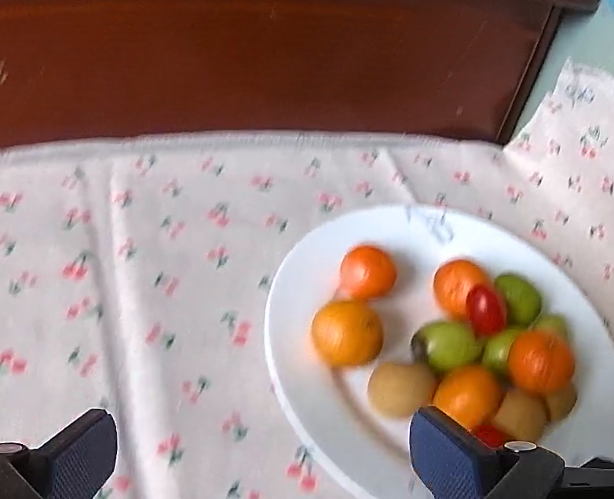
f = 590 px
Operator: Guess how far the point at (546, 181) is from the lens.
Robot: About 42.7 centimetres from the camera.
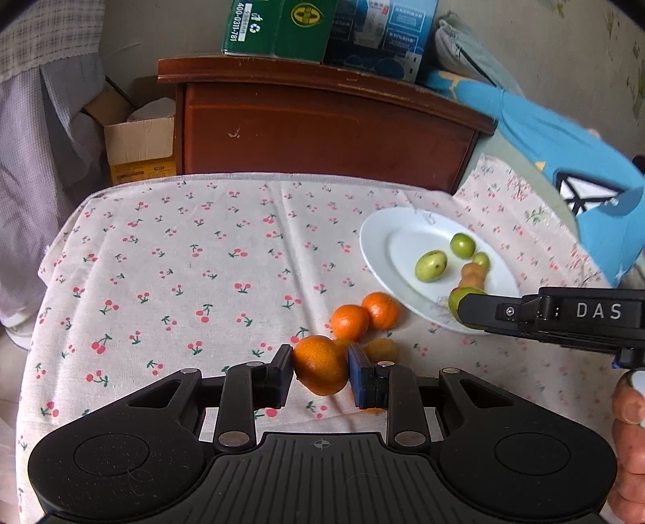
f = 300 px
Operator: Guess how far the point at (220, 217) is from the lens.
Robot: About 31.1 centimetres from the camera.
